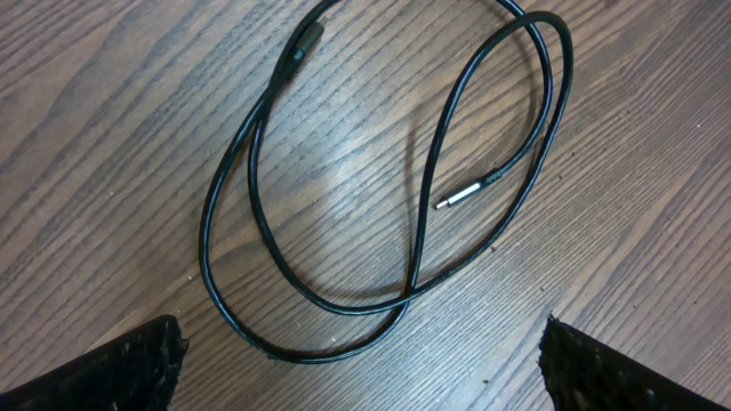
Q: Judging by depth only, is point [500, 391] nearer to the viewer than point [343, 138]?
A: no
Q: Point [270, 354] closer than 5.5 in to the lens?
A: no
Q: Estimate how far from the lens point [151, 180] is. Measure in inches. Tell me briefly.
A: The distance from the camera to point [151, 180] is 7.6 in.
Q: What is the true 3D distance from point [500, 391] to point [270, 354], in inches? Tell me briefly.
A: From point [500, 391] to point [270, 354] it is 6.0 in.
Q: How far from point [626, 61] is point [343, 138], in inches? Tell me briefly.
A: As the crow flies, point [343, 138] to point [626, 61] is 7.7 in.
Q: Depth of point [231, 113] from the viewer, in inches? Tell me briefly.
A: The range from the camera to point [231, 113] is 7.8 in.
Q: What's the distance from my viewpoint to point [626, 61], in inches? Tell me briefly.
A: From where the picture was taken, point [626, 61] is about 9.6 in away.
